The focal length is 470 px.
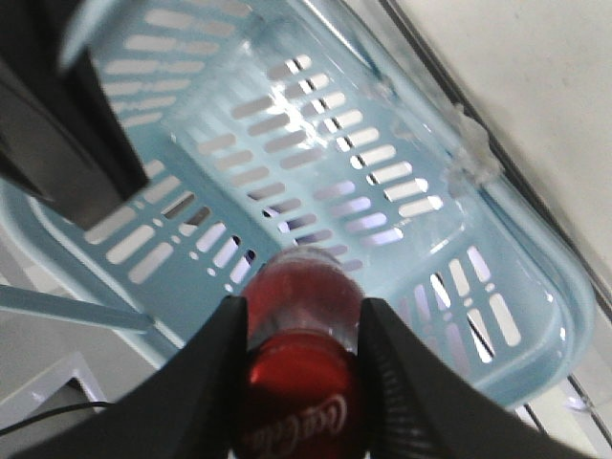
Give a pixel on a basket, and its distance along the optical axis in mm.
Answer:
(558, 296), 218 mm

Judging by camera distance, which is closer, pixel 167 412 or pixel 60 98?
pixel 167 412

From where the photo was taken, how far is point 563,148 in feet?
0.842

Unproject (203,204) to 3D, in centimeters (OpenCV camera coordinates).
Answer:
(-8.2, -0.9, 37.4)

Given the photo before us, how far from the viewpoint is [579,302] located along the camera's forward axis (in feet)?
0.697

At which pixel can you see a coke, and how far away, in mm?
(303, 291), 123 mm

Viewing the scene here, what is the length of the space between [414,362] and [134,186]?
0.355ft

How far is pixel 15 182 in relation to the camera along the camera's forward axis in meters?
0.150

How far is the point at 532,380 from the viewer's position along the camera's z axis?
0.788 feet

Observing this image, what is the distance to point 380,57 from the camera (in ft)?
0.674

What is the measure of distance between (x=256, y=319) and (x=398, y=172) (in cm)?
25.4

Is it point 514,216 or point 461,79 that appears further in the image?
point 461,79

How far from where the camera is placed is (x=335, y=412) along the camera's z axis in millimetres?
69

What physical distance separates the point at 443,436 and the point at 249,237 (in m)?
0.329

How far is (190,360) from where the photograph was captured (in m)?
0.083

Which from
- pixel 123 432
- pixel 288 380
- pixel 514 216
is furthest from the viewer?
pixel 514 216

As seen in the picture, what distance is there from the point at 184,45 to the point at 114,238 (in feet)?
0.432

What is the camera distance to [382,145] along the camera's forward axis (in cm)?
34.4

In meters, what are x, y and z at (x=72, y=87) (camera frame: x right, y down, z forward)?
(-0.067, -0.037, 0.135)
